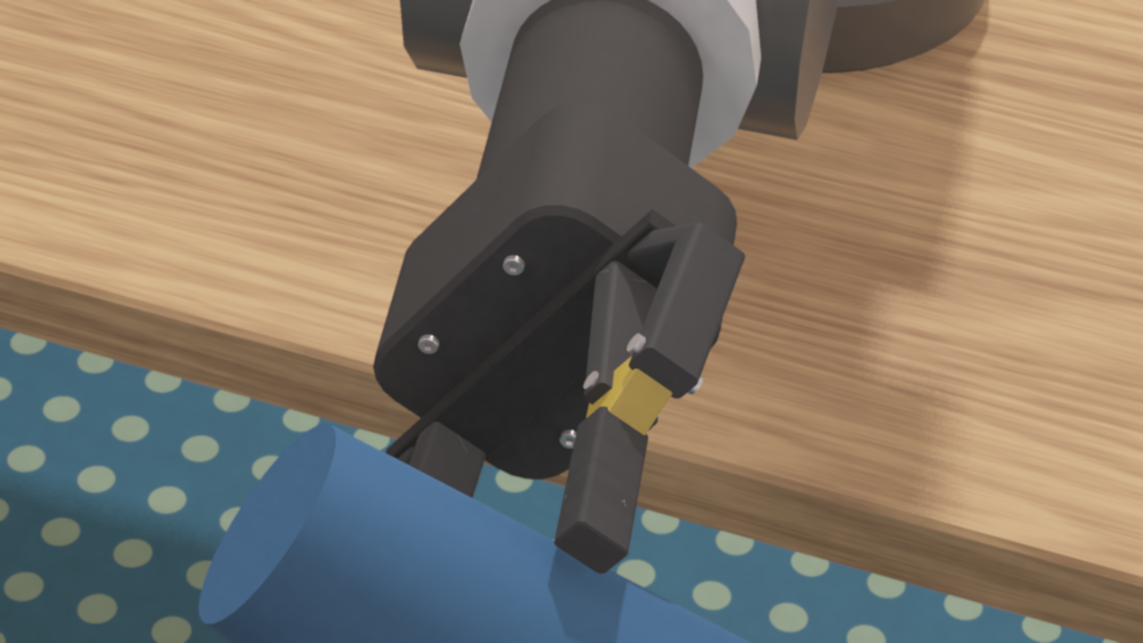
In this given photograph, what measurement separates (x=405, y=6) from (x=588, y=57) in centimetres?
8.9

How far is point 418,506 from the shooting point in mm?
565

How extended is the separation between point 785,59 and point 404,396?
0.509ft

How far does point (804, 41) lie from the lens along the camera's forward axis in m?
0.76

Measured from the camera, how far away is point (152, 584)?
79.56 inches

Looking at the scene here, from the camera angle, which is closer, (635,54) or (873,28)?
(635,54)

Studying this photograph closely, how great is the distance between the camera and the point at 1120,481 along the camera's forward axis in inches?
32.37

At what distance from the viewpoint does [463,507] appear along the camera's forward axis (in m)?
0.57

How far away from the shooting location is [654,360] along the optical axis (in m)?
0.59

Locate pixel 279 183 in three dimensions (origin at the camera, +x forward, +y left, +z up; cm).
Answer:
(90.6, 9.5, 4.5)

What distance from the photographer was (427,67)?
81.2 cm

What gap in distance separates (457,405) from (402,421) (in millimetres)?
185

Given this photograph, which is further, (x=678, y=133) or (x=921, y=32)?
(x=921, y=32)

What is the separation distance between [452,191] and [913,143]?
0.16m

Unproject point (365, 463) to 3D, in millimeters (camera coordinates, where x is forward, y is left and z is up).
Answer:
(566, 42, -29)

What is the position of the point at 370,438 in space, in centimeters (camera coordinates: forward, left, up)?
(214.2, 15.4, -8.9)

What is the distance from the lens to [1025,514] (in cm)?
81.0

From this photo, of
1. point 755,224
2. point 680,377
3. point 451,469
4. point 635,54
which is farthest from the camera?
point 755,224

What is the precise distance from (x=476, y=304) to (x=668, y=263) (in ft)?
0.22

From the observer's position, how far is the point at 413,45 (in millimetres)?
793

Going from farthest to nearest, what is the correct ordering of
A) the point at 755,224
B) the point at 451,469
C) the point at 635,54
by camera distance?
the point at 755,224 > the point at 635,54 > the point at 451,469

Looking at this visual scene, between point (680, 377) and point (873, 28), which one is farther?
point (873, 28)

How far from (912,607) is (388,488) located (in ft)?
4.96
